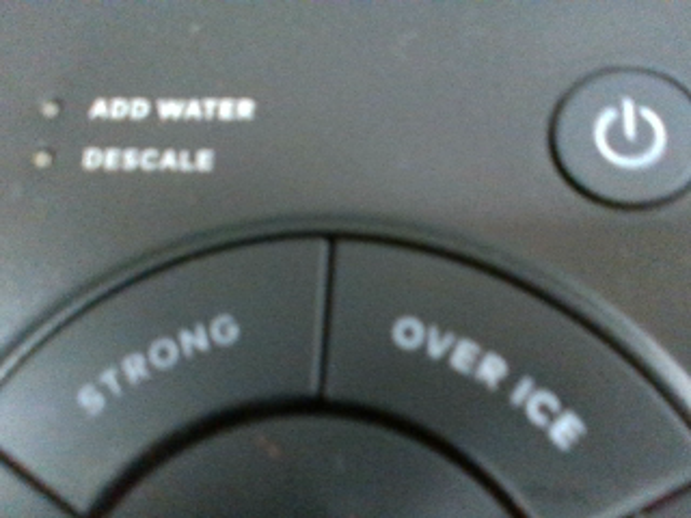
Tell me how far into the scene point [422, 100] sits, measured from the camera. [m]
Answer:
0.057 m
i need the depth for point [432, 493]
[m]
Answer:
0.049 m
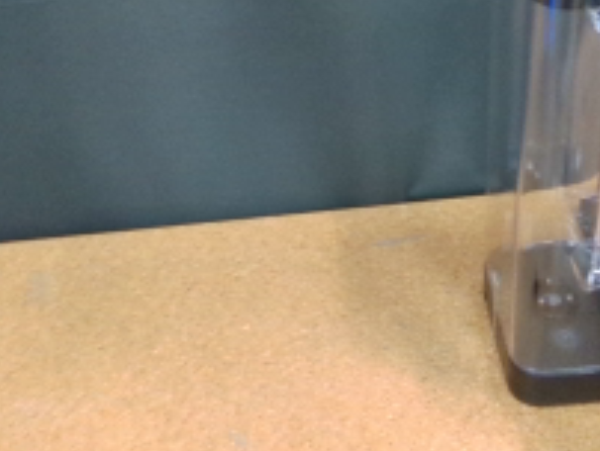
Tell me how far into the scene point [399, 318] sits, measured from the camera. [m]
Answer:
0.633 m
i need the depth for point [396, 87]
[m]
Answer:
0.681 m
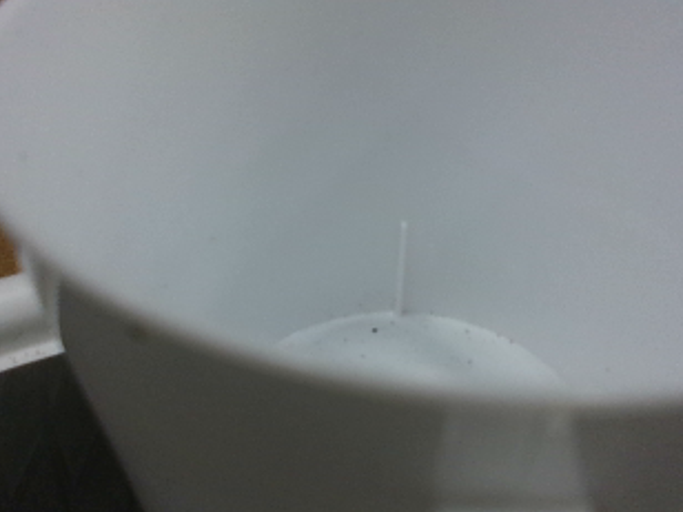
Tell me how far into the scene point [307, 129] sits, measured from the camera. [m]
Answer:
0.097 m
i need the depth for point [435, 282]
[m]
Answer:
0.115 m
